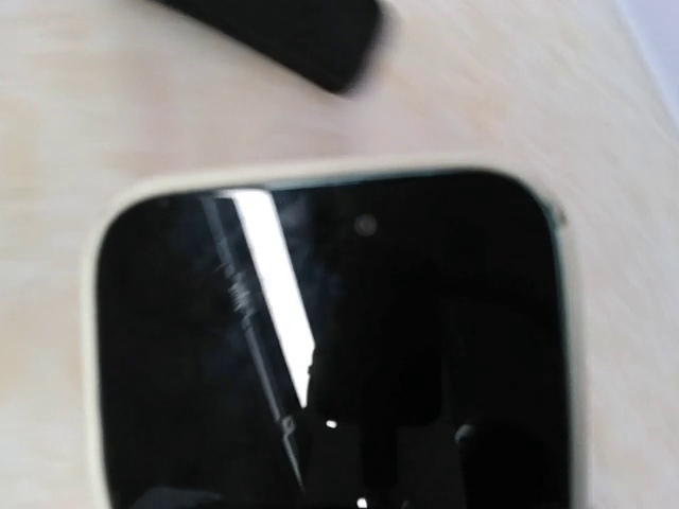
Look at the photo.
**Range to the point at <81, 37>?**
Approximately 23.3 centimetres

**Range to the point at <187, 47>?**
Approximately 25.3 centimetres

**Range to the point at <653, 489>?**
Approximately 27.6 centimetres

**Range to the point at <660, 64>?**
Approximately 43.0 centimetres

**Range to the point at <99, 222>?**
Approximately 21.1 centimetres

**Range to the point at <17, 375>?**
Approximately 18.2 centimetres

